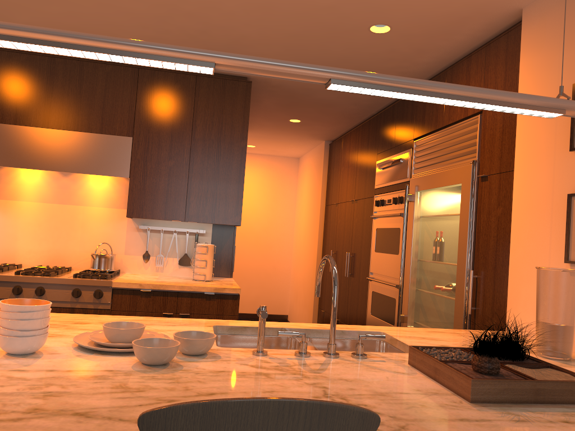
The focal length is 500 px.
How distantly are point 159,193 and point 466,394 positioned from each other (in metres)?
3.03

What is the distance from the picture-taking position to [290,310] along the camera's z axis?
25.4 ft

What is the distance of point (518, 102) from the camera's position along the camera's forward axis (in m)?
1.77

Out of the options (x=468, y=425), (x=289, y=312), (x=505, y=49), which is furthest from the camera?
(x=289, y=312)

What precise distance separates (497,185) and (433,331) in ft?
3.15

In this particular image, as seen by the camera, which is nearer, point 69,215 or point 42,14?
point 42,14

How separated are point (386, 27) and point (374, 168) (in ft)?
6.08

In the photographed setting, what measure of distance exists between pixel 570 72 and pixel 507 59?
1.92ft

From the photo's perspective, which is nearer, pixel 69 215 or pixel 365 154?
pixel 69 215

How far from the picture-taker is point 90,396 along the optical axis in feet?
3.73

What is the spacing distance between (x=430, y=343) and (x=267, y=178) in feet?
19.8

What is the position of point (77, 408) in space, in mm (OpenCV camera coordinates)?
(-447, 410, 1059)

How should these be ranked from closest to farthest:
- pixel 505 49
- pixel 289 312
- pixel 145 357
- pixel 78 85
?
1. pixel 145 357
2. pixel 505 49
3. pixel 78 85
4. pixel 289 312

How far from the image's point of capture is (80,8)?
2.99m

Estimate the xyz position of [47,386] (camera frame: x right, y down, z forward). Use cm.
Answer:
(-57, 41, 118)

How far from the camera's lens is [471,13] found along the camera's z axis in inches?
106

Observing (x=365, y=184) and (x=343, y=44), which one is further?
(x=365, y=184)

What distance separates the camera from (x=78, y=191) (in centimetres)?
406

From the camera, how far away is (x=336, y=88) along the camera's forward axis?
1.72 meters

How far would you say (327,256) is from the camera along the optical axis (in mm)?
1816

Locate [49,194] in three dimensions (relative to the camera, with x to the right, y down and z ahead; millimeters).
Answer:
(-1923, -170, 4017)

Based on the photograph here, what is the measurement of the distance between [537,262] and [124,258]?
3078 mm

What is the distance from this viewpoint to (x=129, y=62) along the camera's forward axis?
5.22 ft
